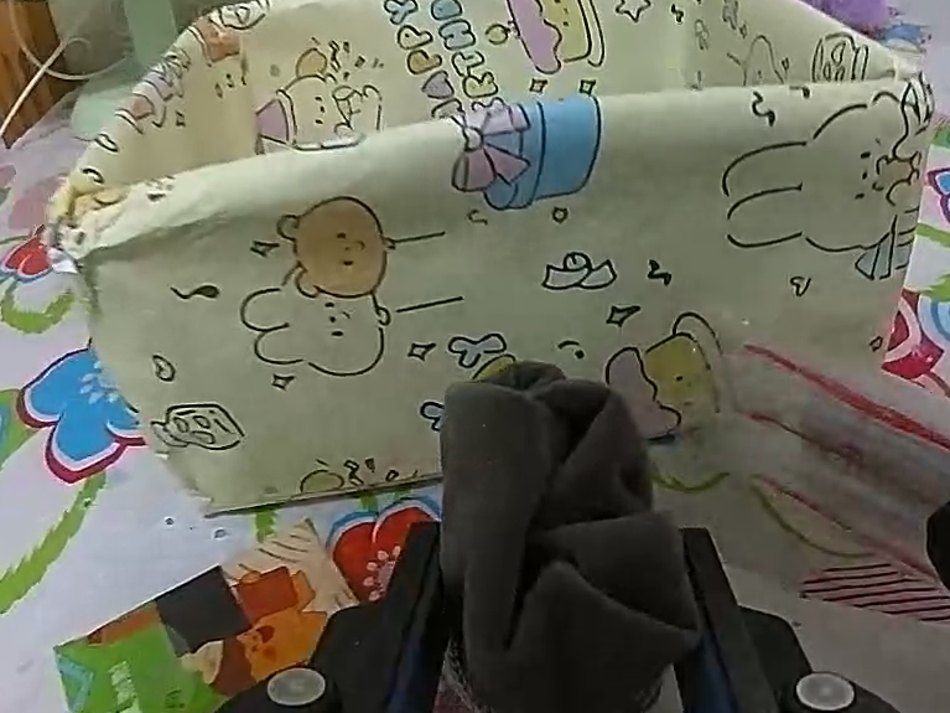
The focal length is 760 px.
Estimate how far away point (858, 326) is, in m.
0.18
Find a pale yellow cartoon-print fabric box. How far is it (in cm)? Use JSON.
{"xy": [354, 200], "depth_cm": 13.5}
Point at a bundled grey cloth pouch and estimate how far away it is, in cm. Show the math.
Pixel: (560, 557)
Edges: (443, 576), (671, 523)
Size in the image = sqrt((671 - 443)^2 + (576 - 523)^2) = 234 px
True size: about 3.1 cm
Depth = focal length * true size / size in the image = 760 * 3.1 / 234 = 10.1 cm
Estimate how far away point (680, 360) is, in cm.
17.9
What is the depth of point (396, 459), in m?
0.18
